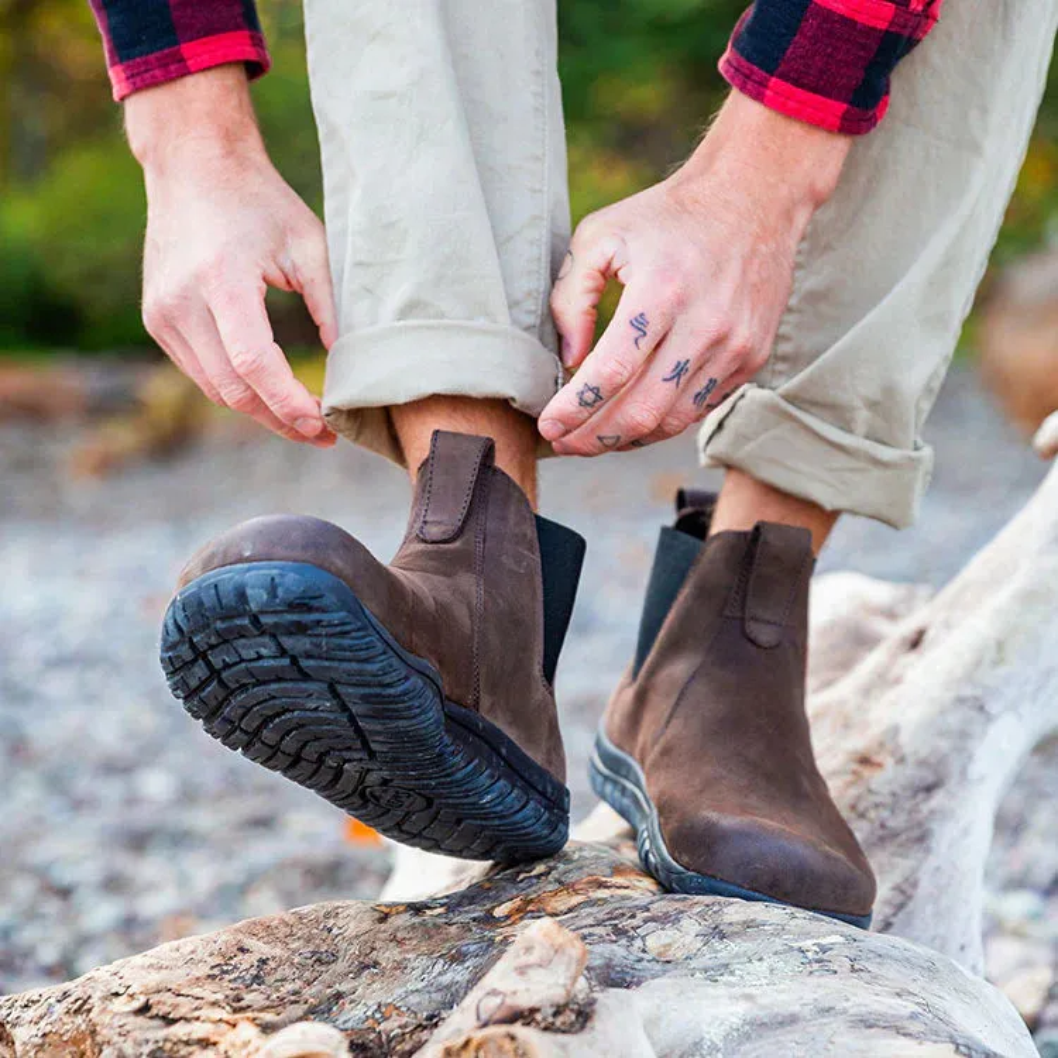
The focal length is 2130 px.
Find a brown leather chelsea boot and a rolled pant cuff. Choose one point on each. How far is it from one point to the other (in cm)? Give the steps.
Brown leather chelsea boot: pixel (727, 727), depth ~ 118.8 cm
Rolled pant cuff: pixel (430, 374), depth ~ 107.7 cm
Difference in the image plane ~ 24.8 cm
Depth difference = 118.8 - 107.7 = 11.1 cm
Total distance = sqrt(difference in the image plane**2 + depth difference**2) = sqrt(24.8**2 + 11.1**2) = 27.2 cm
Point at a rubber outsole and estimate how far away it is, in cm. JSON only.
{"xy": [353, 714], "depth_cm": 98.0}
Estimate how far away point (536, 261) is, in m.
1.108
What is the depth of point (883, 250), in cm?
119.6
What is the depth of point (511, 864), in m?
1.164
